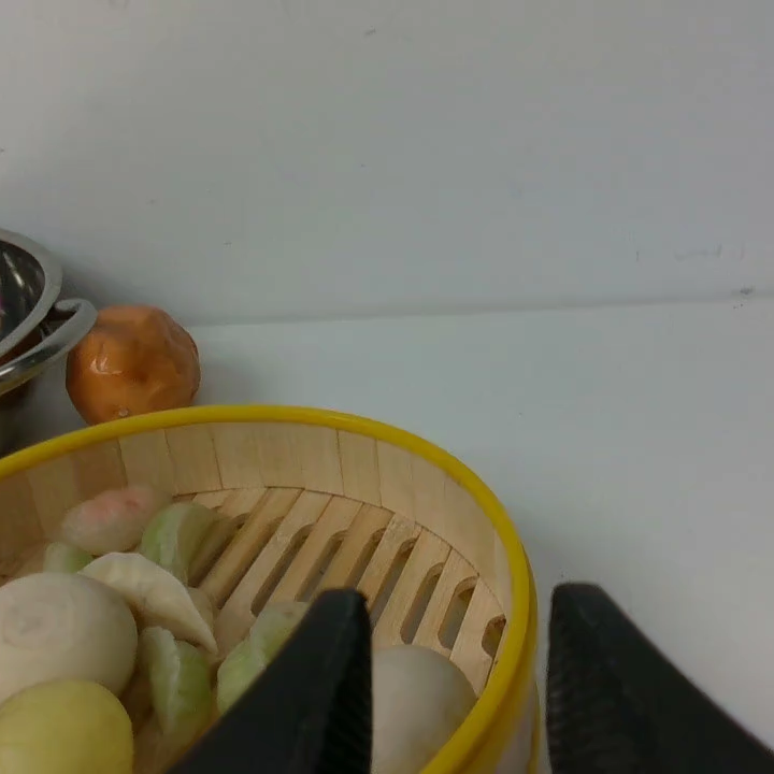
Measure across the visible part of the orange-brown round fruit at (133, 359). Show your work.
Physical size ≈ 6.3 cm
Opposite edges: (66, 372), (197, 347)
Size in pixels = sqrt((197 - 66)^2 + (372 - 347)^2) = 133 px
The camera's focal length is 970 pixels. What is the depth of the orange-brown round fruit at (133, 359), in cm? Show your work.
Distance = focal length * physical size / size in pixels = 970 * 6.3 / 133 = 45.9 cm
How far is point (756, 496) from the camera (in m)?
0.41
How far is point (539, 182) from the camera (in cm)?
53.0
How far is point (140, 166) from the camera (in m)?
0.53
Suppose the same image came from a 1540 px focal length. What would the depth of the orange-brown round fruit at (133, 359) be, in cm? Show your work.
Distance = focal length * physical size / size in pixels = 1540 * 6.3 / 133 = 72.9 cm
